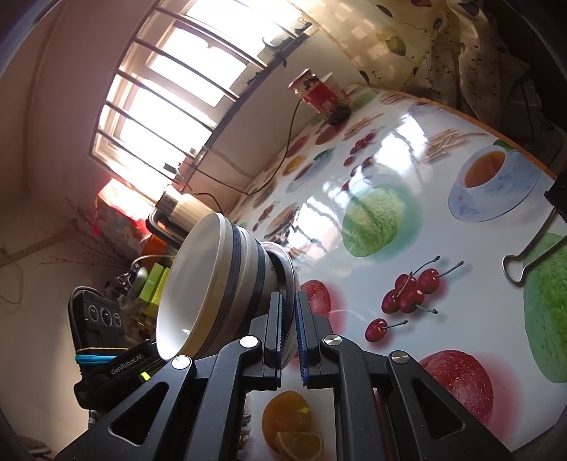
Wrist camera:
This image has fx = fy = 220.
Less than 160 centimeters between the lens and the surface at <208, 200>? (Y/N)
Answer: Y
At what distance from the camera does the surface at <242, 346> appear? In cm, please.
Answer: 7.5 centimeters
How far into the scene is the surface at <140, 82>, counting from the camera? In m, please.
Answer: 0.495 meters
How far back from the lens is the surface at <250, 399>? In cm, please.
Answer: 19.3 centimeters
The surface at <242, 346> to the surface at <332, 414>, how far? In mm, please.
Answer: 113 millimeters
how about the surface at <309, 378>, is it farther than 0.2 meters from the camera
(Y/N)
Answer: N
